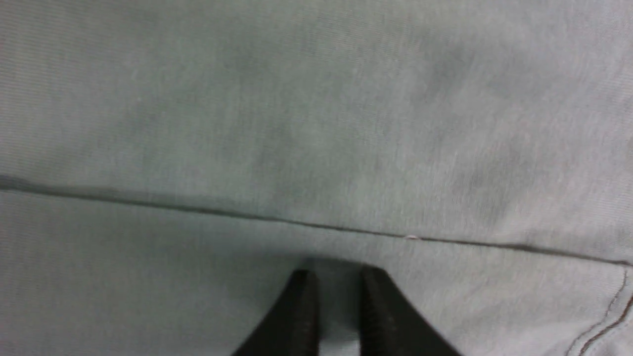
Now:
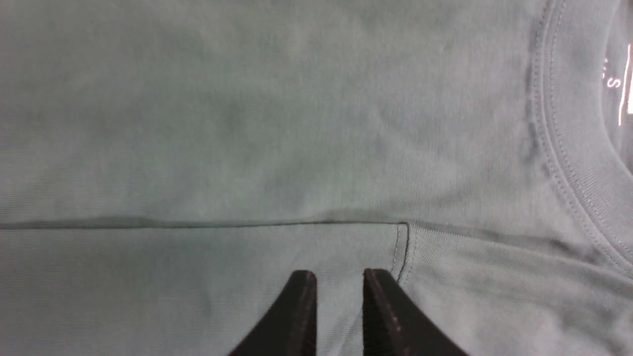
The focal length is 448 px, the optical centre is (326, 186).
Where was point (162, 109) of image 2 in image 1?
[338, 39]
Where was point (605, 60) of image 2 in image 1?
out of view
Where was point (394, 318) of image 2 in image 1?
on the gripper
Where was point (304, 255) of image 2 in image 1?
[486, 289]
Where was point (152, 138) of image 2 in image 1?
[313, 83]
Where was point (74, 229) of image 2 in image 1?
[168, 202]
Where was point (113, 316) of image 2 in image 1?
[203, 330]
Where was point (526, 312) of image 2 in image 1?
out of view
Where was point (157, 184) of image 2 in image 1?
[304, 155]
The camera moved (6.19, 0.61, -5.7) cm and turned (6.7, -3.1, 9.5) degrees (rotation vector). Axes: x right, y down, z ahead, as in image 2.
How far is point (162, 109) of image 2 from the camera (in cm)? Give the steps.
In image 1: (338, 39)
Lens distortion: small
With the camera's turn undone = (338, 39) rotated by (-6.7, 3.1, -9.5) degrees = (342, 93)
Parallax in x = 342 - 162 = 180 px
Pixels from centre = 342 - 326 = 16 px
Depth = (focal length * move right - pixels from centre * move ahead) / parallax = (448 * 6.19 - 16 * (-5.7)) / 180 = (2773.12 - (-91.2)) / 180 = 2864.32 / 180 = 15.9 cm
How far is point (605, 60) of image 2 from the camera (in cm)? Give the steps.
In image 1: out of view, so can't triangulate
Depth ~ 16.4 cm
